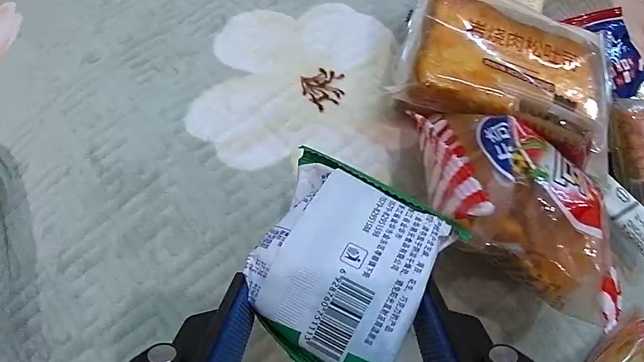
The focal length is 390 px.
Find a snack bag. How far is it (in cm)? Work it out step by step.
Pixel: (338, 278)
Opposite edges: (261, 242), (412, 321)
Span in pixels = √((412 - 261)² + (321 - 242)²) = 170 px
True span ≈ 5.1 cm
Distance from the camera = focal length · true span / span in pixels = 390 · 5.1 / 170 = 11.7 cm
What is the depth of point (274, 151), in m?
0.193
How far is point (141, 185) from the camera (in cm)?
17.8
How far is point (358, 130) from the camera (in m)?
0.202
